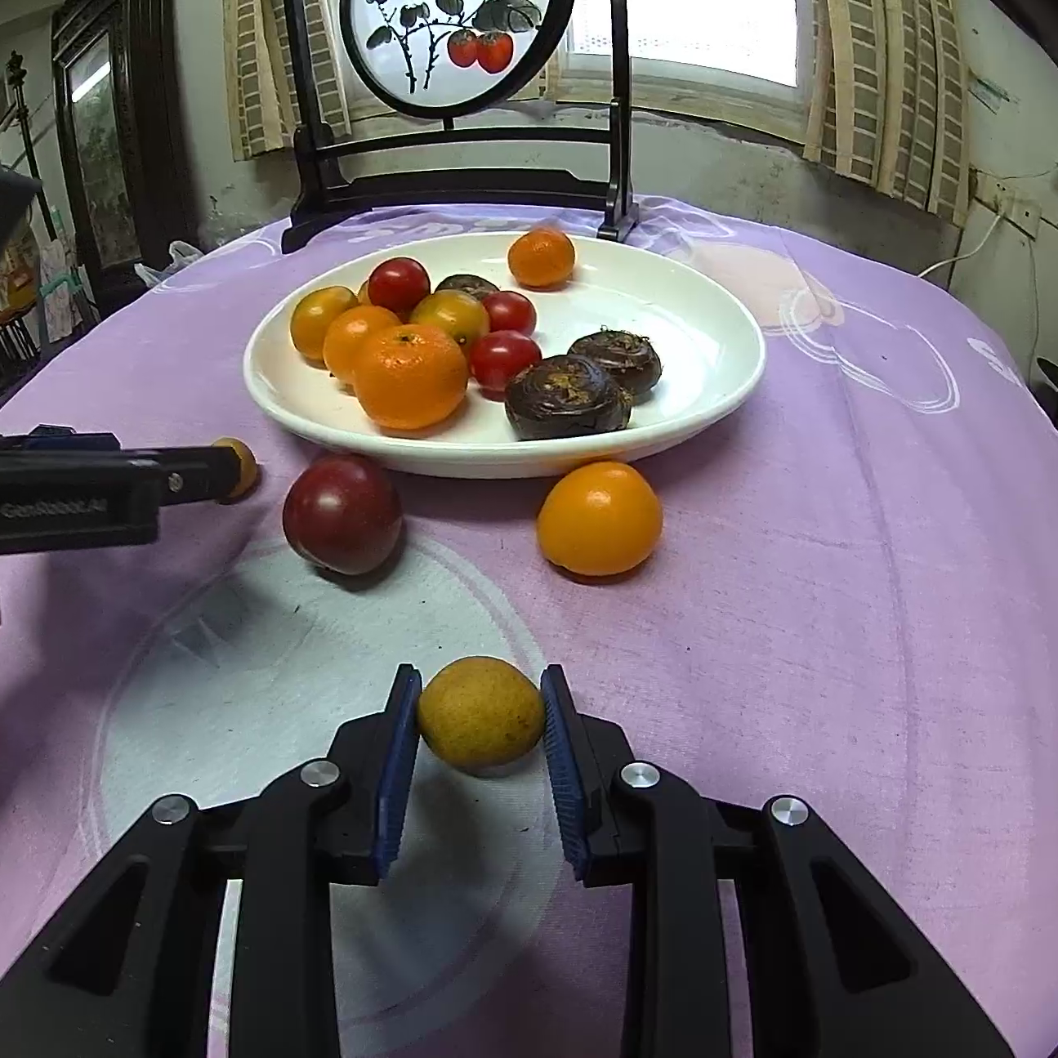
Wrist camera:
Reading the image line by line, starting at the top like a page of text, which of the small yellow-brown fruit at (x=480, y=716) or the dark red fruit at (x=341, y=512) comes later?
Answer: The small yellow-brown fruit
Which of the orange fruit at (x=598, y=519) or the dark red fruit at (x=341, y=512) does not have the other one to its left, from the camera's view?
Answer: The dark red fruit
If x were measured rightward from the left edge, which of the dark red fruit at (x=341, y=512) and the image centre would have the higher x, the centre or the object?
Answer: The centre
